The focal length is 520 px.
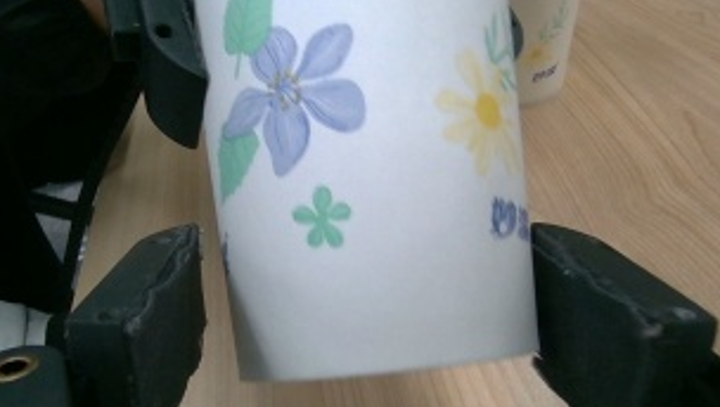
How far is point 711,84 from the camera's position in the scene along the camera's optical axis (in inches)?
11.54

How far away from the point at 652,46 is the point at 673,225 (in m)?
0.147

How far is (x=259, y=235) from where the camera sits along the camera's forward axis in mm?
91

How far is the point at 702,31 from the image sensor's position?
0.327m

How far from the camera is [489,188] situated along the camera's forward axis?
0.297 ft

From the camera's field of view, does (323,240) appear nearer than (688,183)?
Yes

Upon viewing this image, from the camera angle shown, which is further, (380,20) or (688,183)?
(688,183)

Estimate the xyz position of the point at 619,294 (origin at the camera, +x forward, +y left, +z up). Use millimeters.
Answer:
(75, -37, -13)

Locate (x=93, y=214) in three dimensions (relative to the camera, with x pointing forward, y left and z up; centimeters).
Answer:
(34.4, 18.5, -0.7)

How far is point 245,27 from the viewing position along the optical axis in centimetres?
9.3

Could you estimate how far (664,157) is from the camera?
0.263 m

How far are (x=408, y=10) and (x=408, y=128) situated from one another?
19 mm

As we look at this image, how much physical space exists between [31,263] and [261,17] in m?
0.444

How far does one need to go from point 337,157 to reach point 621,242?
190mm

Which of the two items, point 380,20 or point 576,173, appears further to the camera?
point 576,173

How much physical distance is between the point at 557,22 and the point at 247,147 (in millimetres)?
238

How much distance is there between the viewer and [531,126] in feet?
0.988

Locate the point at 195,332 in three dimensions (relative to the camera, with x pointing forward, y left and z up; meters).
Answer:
(0.089, 0.029, -0.023)

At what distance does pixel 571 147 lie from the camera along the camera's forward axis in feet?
0.925

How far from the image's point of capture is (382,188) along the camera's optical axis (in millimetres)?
85

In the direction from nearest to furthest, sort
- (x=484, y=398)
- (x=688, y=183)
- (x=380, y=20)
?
(x=380, y=20) → (x=484, y=398) → (x=688, y=183)

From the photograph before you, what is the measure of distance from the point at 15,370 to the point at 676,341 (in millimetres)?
87

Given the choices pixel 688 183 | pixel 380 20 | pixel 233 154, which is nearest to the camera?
pixel 380 20
